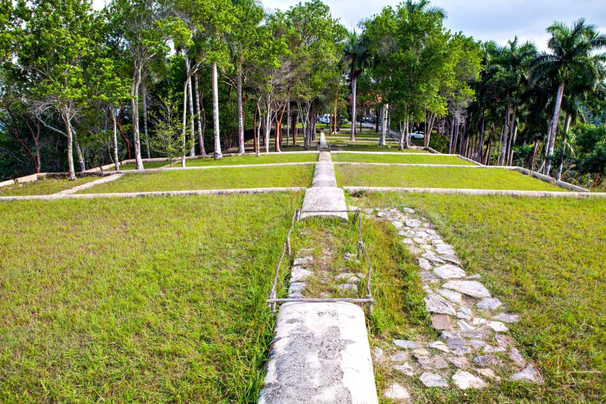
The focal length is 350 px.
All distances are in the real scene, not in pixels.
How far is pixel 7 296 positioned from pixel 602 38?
1012 inches

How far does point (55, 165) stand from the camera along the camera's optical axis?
21000mm

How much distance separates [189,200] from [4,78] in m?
10.8

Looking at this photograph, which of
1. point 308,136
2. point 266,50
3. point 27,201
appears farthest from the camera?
point 308,136

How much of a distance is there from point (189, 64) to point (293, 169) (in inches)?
391

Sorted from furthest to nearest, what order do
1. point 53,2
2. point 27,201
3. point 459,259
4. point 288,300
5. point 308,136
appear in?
point 308,136, point 53,2, point 27,201, point 459,259, point 288,300

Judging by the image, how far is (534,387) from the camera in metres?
2.51

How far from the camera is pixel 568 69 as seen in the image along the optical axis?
63.6ft

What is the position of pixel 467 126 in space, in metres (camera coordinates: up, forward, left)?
(6.56, 30.31, -14.32)

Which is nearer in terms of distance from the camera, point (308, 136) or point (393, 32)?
point (393, 32)

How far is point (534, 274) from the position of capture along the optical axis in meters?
4.06

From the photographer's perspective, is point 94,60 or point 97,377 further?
point 94,60

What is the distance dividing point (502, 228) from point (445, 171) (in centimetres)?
725

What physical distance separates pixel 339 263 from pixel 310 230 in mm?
1196

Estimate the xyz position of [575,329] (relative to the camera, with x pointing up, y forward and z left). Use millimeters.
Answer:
(-1133, 3102, -2422)

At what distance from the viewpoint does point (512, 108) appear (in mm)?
24766

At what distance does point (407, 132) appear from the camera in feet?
80.9

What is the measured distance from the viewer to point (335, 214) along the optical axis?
5.84 m

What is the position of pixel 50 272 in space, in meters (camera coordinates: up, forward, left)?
(-0.88, 4.31, 3.12)

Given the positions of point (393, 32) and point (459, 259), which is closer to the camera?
point (459, 259)

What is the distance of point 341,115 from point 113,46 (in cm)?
3697

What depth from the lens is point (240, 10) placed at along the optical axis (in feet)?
53.1

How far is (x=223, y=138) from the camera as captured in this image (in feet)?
91.7
